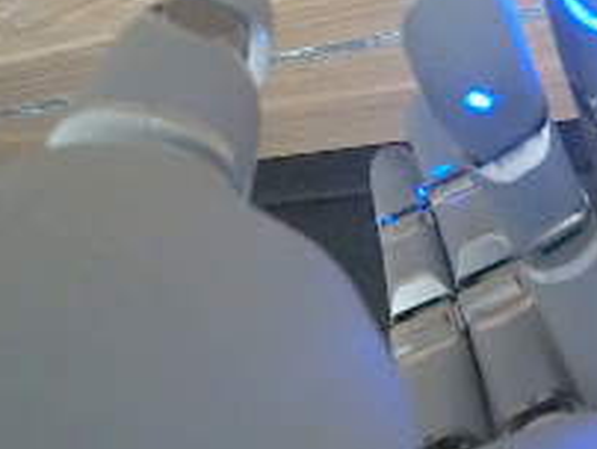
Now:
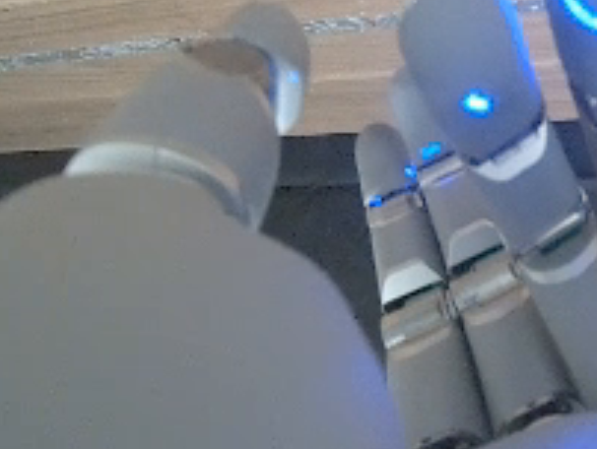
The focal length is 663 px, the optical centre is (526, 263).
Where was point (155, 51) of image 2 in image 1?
hidden
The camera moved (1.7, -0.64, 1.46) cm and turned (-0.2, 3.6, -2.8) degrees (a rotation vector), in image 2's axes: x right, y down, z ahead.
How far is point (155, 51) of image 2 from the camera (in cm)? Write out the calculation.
Same point in image 1: hidden, so can't triangulate
Depth ≈ 45.7 cm
